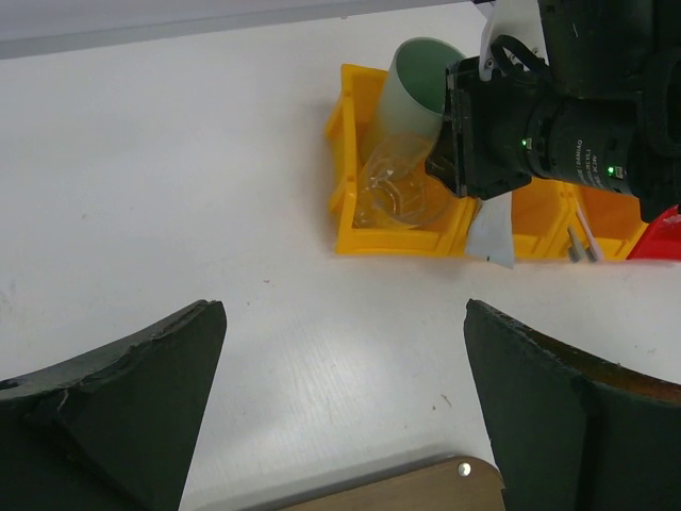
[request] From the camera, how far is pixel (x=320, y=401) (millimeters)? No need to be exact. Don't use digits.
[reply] Three hundred eighty-nine millimetres
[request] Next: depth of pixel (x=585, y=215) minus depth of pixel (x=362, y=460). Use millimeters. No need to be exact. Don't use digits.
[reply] One hundred fifty-three millimetres
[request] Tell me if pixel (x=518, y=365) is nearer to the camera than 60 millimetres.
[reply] No
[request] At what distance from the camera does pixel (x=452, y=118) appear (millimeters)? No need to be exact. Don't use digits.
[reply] Three hundred millimetres
